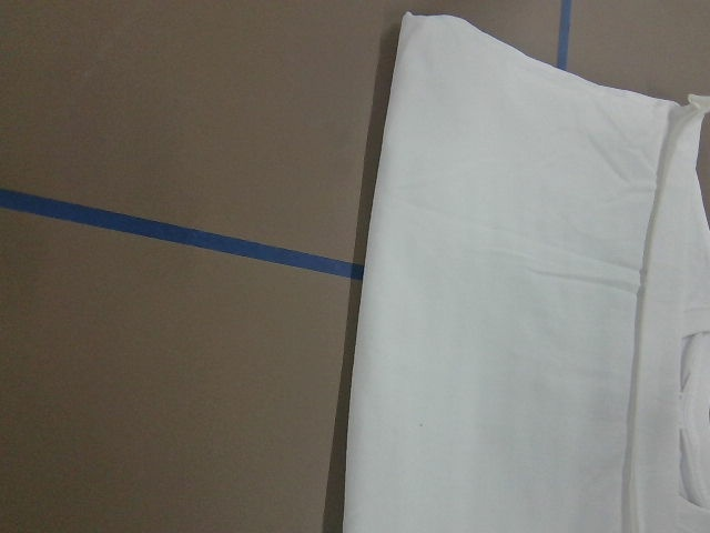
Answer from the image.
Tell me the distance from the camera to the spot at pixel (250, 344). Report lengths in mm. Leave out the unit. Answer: 309
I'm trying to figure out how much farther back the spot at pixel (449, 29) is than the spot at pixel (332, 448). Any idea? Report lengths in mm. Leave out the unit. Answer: 58
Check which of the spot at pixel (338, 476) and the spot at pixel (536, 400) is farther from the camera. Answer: spot at pixel (536, 400)
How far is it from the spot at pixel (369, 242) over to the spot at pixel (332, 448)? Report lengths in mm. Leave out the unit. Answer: 132
